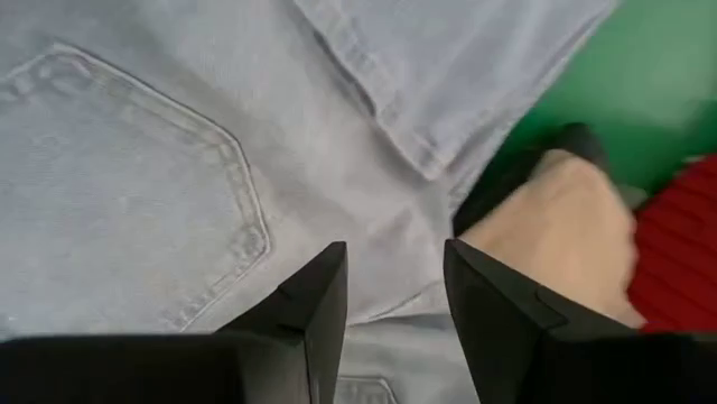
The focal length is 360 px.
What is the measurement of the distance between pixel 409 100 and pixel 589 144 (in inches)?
7.66

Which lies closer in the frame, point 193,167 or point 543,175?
point 193,167

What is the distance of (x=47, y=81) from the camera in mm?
148

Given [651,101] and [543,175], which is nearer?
[543,175]

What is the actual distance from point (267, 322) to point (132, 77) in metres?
0.153

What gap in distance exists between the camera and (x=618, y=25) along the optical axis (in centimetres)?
30.1

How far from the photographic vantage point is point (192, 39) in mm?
167

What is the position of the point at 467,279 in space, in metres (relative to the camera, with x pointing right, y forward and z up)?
(0.026, 0.085, -0.018)

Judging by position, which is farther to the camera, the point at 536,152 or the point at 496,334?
the point at 536,152

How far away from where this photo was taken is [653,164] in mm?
470

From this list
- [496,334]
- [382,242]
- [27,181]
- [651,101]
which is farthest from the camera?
[651,101]

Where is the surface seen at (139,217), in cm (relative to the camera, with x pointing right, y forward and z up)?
(-11.1, 18.4, -0.7)

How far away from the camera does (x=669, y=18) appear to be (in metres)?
0.328

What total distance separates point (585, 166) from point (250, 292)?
0.252 metres

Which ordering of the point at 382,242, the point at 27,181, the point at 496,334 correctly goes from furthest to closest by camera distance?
1. the point at 382,242
2. the point at 27,181
3. the point at 496,334

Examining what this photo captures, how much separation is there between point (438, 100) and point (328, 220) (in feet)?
0.356

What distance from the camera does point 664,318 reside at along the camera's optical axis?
0.416 metres

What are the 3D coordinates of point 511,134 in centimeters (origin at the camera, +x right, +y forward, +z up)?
(13.0, 30.7, 5.9)

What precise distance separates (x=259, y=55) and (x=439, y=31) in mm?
113

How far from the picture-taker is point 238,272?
0.731ft

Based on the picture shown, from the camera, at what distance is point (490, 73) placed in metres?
0.256

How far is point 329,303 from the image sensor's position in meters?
0.075

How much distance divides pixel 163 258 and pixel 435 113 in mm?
189
